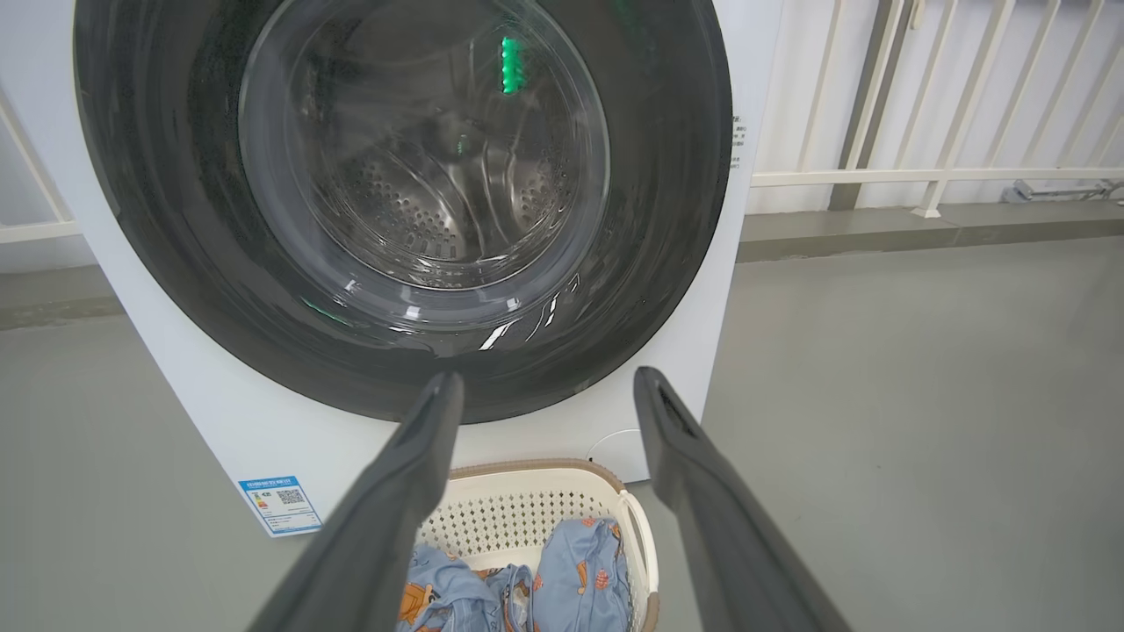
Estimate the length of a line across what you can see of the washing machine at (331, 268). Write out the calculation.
True size ≈ 56.6 cm
Edge pixels: (103, 268), (731, 268)
Size in the image = 731 - 103 = 628 px
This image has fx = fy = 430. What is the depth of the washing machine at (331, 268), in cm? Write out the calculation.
Distance = focal length * true size / size in the image = 430 * 56.6 / 628 = 38.8 cm
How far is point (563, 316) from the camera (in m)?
0.414
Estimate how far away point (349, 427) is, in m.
0.459
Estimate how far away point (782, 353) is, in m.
0.888
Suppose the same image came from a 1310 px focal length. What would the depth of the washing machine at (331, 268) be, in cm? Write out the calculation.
Distance = focal length * true size / size in the image = 1310 * 56.6 / 628 = 118.1 cm
